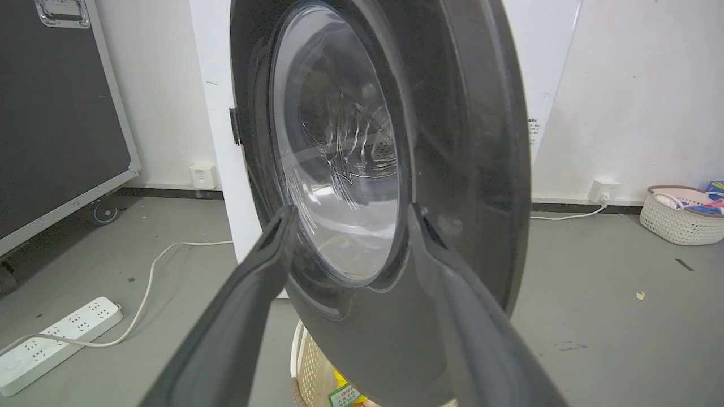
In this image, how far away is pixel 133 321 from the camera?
660mm

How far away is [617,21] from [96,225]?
6.447 ft

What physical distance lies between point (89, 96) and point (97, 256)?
1.722ft

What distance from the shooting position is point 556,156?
1057 millimetres

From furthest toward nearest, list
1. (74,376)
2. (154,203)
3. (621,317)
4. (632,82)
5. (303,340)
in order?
1. (154,203)
2. (632,82)
3. (621,317)
4. (74,376)
5. (303,340)

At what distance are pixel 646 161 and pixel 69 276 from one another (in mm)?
2065

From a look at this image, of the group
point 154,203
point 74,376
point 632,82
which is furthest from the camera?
point 154,203

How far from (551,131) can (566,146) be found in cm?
9.5

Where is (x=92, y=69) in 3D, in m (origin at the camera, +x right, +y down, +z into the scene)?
(-0.870, -0.416, 0.869)

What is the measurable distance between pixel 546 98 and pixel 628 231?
100.0 centimetres

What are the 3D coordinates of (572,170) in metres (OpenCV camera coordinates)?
(0.864, -0.102, 1.079)

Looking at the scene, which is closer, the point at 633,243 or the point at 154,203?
the point at 633,243

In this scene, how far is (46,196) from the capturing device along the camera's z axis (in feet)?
2.49

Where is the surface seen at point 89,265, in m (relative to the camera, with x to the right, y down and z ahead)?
(-0.830, 0.219, 0.827)

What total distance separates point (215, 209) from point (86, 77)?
0.60 m

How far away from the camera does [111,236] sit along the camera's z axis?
96.6 centimetres

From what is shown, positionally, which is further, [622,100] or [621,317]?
[622,100]

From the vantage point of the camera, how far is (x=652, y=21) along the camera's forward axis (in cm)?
81.8

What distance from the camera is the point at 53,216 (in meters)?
0.78

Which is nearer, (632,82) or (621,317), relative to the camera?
(621,317)

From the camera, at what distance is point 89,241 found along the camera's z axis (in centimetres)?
93.6

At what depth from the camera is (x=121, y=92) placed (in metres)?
1.01

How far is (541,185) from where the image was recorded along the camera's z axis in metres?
1.11
